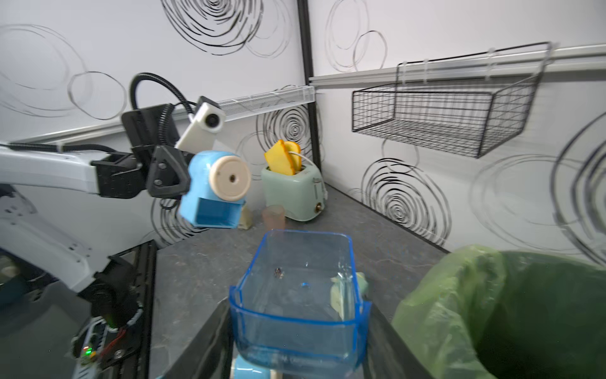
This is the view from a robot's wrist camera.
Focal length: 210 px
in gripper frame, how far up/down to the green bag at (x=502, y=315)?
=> For the arm to point straight at the green bag at (x=502, y=315), its up/down shift in the tool frame is 153 millimeters down.
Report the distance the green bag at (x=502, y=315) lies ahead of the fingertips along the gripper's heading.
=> Depth-wise, along the approach, the green bag at (x=502, y=315) lies in front of the fingers by 104 millimeters.
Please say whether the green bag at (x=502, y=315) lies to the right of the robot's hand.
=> Yes
